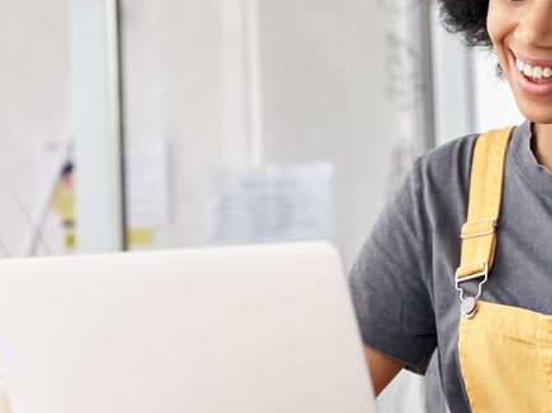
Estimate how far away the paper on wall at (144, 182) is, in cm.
365.6
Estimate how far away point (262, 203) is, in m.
3.74
